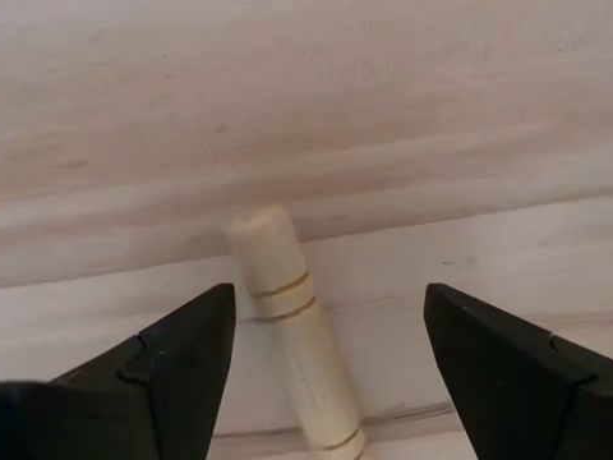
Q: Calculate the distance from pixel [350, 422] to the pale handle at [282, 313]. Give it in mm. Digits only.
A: 41
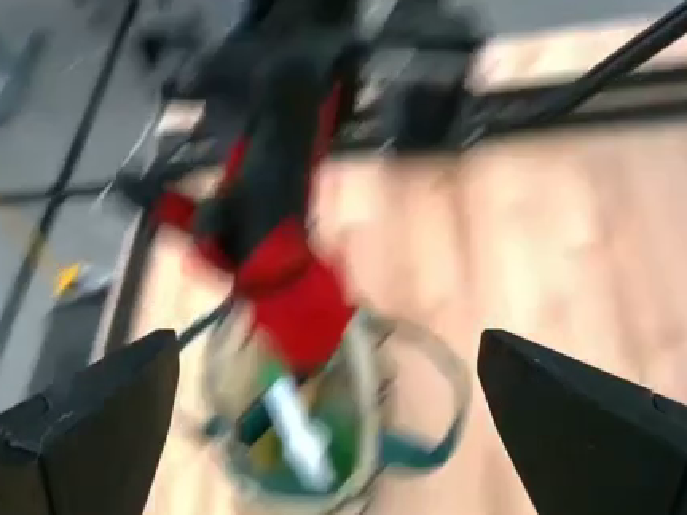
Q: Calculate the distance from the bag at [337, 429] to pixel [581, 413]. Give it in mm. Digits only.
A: 331
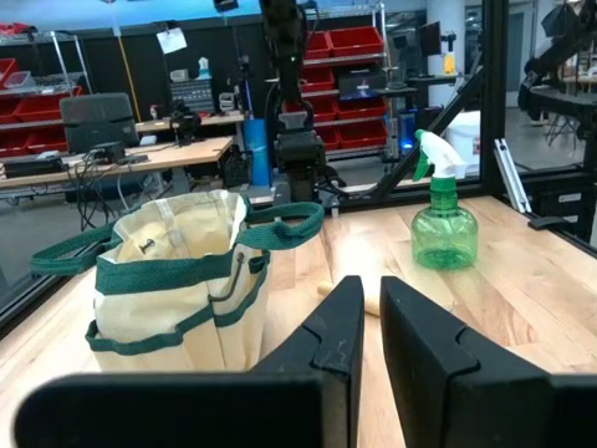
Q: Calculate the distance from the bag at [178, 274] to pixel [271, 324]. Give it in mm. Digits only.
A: 199
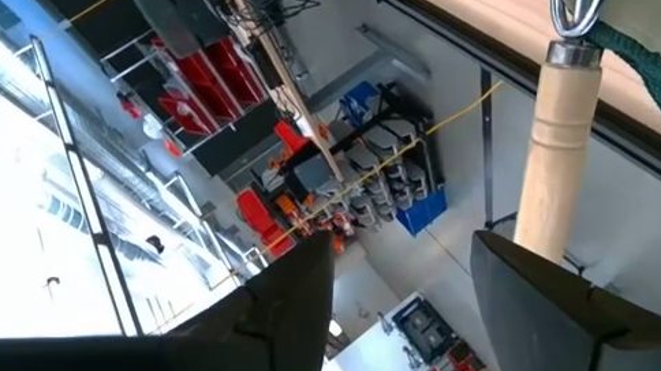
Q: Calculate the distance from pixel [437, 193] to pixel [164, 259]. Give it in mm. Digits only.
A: 3009
